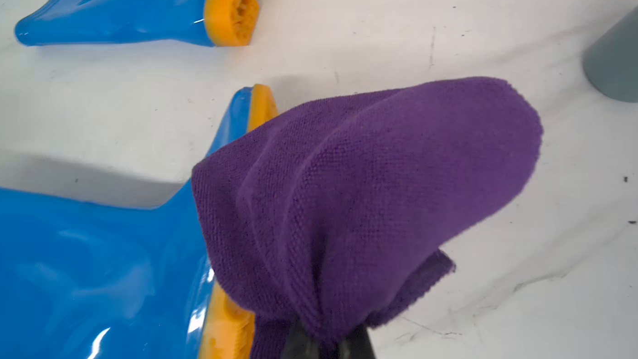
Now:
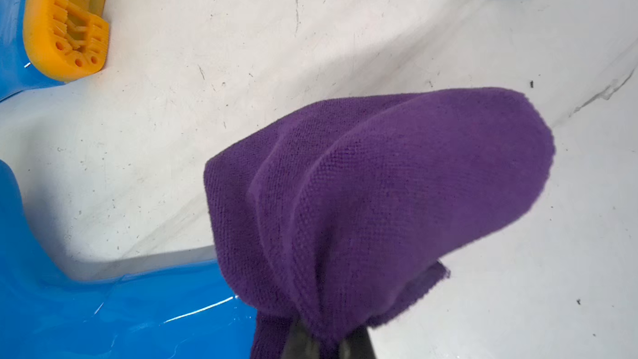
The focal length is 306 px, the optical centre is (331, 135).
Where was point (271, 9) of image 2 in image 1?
[409, 45]
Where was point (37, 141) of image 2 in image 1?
[169, 87]
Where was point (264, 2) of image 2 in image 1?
[403, 37]
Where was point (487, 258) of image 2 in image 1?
[570, 314]
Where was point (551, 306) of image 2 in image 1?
out of view
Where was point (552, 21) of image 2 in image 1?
out of view
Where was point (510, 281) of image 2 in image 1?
[588, 340]
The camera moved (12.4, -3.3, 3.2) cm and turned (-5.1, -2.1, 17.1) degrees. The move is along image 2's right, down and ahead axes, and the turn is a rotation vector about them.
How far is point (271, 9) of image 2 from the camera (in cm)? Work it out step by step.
Match in image 1: (409, 45)
Lens distortion: small, but non-square pixels can throw off triangulation
Depth by eye ≈ 30.6 cm
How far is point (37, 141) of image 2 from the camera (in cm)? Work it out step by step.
Match in image 1: (169, 87)
Lens distortion: small
Corrected for the turn = (169, 87) rotated by (5.1, 2.1, -17.1) degrees = (170, 108)
Disparity in x = 170 - 37 = 133 px
Pixels from centre = 170 - 331 = -161 px
Depth = (focal length · move right - pixels from centre · move ahead) / disparity = (306 · 12.4 - (-161) · 3.2) / 133 = (3794.4 - (-515.2)) / 133 = 4309.6 / 133 = 32.4 cm
